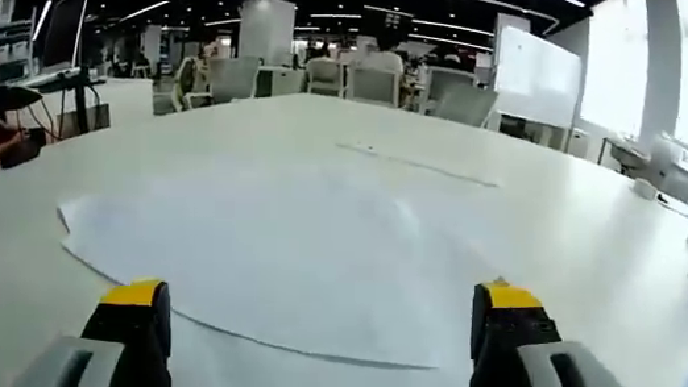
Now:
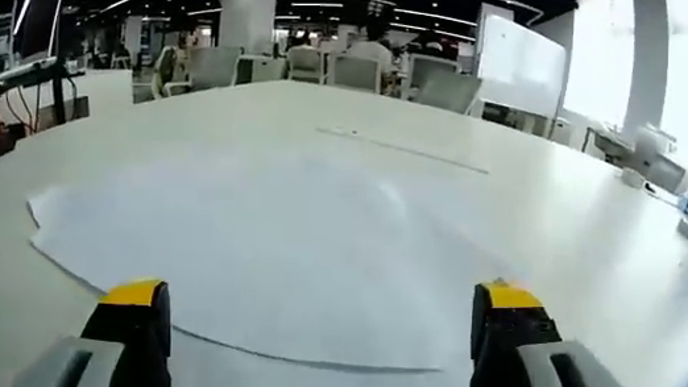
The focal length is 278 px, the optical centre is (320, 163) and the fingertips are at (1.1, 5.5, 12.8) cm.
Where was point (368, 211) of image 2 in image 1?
[381, 224]
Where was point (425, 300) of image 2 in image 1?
[428, 304]
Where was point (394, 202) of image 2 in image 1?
[407, 216]
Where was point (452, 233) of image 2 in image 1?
[462, 247]
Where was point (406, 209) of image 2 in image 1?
[418, 224]
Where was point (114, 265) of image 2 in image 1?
[141, 267]
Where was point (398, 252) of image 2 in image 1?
[407, 262]
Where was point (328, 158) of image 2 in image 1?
[343, 172]
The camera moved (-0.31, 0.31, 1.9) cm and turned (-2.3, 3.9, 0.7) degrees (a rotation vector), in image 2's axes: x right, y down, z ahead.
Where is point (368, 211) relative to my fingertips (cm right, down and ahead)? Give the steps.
Same point in image 1: (381, 224)
Lens distortion: small
Corrected for the turn = (381, 224) rotated by (2.3, -3.9, -0.7) degrees = (362, 211)
Shift in x = 362 - 368 = -6 px, too small to triangulate
Depth by eye ≈ 24.2 cm
Right of the camera = (x - centre x) · depth / focal length = (368 - 320) · 24.2 / 278 = 4.2 cm
Down from the camera = (y - centre y) · depth / focal length = (211 - 163) · 24.2 / 278 = 4.2 cm
From the fingertips = (right, down, depth) - fingertips = (4.2, 4.2, 24.2) - (1.1, 5.5, 12.8) = (3.1, -1.3, 11.4) cm
Between the fingers? no
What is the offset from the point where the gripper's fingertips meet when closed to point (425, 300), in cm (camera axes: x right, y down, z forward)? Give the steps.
Same point in image 1: (428, 304)
Lens distortion: too large to triangulate
Depth by eye ≈ 14.6 cm
Right of the camera ≈ 6.4 cm
Down from the camera ≈ 8.4 cm
From the fingertips = (right, down, depth) - fingertips = (6.4, 8.4, 14.6) - (1.1, 5.5, 12.8) = (5.3, 2.9, 1.8) cm
Between the fingers? no
